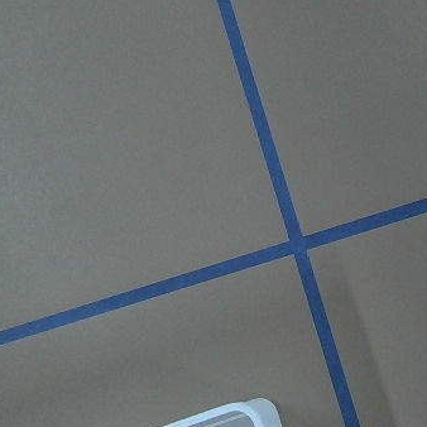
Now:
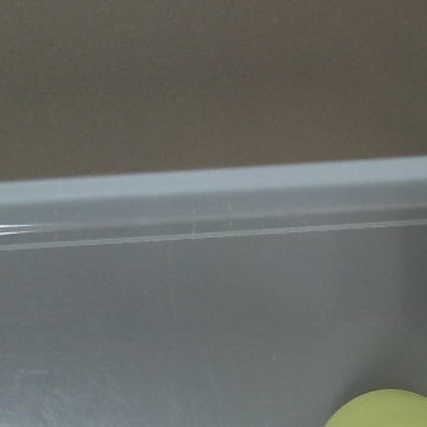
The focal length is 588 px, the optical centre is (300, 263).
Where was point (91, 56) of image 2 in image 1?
[32, 387]
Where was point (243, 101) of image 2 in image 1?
[106, 389]
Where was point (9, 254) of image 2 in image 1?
out of view
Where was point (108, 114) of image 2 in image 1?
[44, 413]
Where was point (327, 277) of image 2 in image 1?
out of view
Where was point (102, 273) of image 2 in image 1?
out of view
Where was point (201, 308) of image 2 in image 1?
out of view
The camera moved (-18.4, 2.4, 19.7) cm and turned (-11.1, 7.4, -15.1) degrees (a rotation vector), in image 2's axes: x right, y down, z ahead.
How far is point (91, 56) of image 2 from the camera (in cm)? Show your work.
Same point in image 1: (32, 387)
Lens distortion: small
Corrected for the turn = (32, 387) rotated by (11.1, -7.4, 15.1) degrees = (-72, 189)
Parallax in x = -72 − 91 = -163 px
Pixels from centre = -72 − 300 = -372 px
Depth = (focal length × move right − pixels from centre × move ahead) / parallax = (588 × (-18.4) − (-372) × 19.7) / (-163) = (-10819.2 − (-7328.4)) / (-163) = -3490.8 / (-163) = 21.4 cm
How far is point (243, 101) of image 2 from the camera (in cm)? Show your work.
Same point in image 1: (106, 389)
Lens distortion: small
Corrected for the turn = (106, 389) rotated by (11.1, -7.4, 15.1) degrees = (9, 211)
Parallax in x = 9 − 243 = -234 px
Pixels from centre = 9 − 300 = -291 px
Depth = (focal length × move right − pixels from centre × move ahead) / parallax = (588 × (-18.4) − (-291) × 19.7) / (-234) = (-10819.2 − (-5732.7)) / (-234) = -5086.5 / (-234) = 21.7 cm
